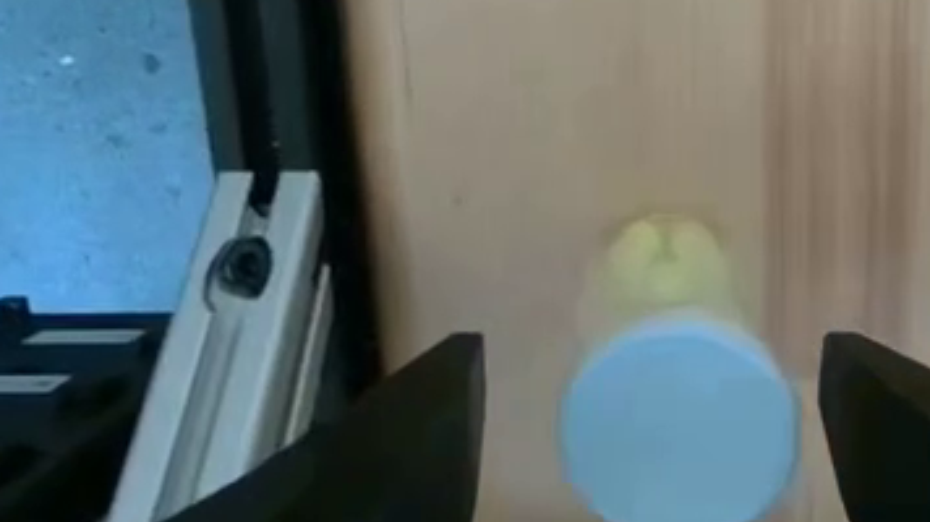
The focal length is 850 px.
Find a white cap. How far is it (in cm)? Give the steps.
Pixel: (677, 421)
Edges: (560, 428), (795, 428)
Span in pixels = 795 - 560 = 235 px
True span ~ 2.5 cm
Depth = focal length * true span / span in pixels = 850 * 2.5 / 235 = 9.0 cm
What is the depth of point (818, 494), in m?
0.162
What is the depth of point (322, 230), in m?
0.155
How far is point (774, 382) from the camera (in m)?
0.089
